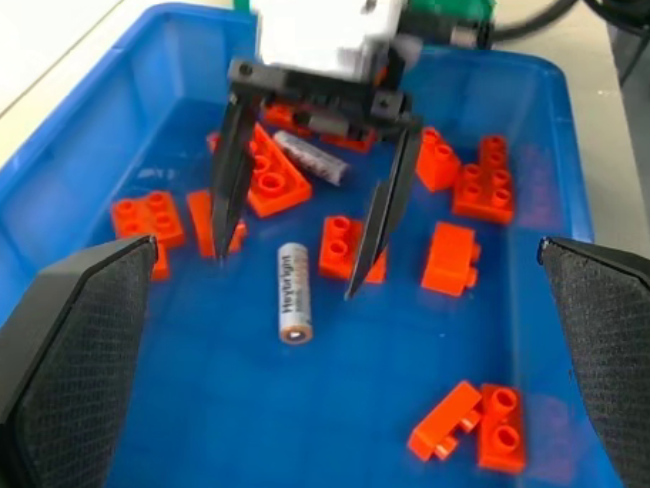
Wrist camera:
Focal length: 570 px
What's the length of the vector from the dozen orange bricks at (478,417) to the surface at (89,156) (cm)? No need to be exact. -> 21 cm.
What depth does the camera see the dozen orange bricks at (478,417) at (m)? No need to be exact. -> 0.22 m.
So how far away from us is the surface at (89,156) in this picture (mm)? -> 265 mm.
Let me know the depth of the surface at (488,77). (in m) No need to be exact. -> 0.31 m.
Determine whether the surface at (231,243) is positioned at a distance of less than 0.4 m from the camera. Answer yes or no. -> Yes.
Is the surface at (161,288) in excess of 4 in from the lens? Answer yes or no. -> Yes.
